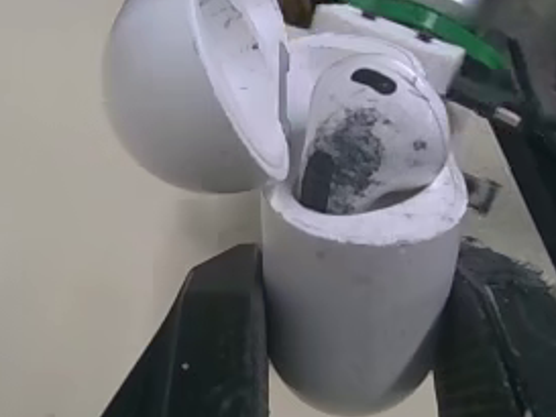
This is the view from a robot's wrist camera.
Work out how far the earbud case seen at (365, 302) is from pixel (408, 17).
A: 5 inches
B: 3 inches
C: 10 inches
C
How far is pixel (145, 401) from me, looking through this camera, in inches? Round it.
3 inches.
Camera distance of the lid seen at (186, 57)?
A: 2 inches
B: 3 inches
B
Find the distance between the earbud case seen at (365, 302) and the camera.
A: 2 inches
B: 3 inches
B
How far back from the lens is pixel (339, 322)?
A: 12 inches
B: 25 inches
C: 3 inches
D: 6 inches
C
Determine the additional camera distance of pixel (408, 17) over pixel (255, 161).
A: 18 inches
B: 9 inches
B
